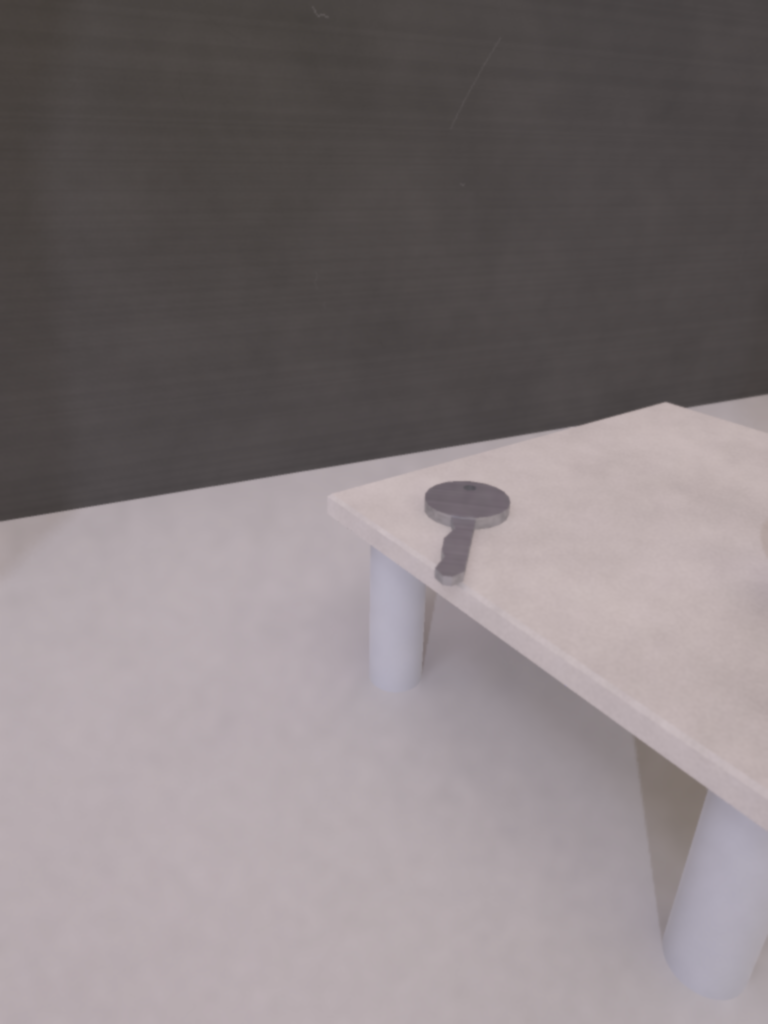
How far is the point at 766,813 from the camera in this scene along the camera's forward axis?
0.392ft

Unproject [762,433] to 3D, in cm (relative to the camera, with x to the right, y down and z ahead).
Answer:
(14.5, -3.0, 27.5)

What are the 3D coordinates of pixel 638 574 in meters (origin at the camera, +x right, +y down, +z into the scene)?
(0.064, 0.016, 0.180)

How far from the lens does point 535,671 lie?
0.252m

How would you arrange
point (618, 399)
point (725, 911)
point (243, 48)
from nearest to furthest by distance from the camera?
point (725, 911) → point (243, 48) → point (618, 399)

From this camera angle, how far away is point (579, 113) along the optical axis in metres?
0.387

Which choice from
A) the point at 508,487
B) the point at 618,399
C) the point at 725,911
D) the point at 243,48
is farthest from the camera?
the point at 618,399

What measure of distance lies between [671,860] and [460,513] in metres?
0.105

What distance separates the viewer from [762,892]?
13.8 cm

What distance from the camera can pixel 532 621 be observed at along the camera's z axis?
0.161m

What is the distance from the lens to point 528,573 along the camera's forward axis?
0.590ft

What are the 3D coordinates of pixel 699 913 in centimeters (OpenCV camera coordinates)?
(6.5, 8.3, 14.8)

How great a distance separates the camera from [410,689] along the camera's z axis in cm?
24.2

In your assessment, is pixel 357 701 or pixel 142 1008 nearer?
pixel 142 1008

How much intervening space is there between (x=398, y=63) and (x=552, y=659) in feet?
1.003

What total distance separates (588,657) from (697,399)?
430 millimetres

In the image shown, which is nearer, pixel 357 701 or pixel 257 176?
pixel 357 701

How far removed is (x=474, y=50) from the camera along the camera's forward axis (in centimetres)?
35.0

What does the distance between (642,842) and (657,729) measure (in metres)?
0.074

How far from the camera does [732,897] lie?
141 mm

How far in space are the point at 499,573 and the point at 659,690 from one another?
0.165 ft

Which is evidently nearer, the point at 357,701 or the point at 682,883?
the point at 682,883

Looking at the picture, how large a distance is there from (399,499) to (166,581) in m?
0.131
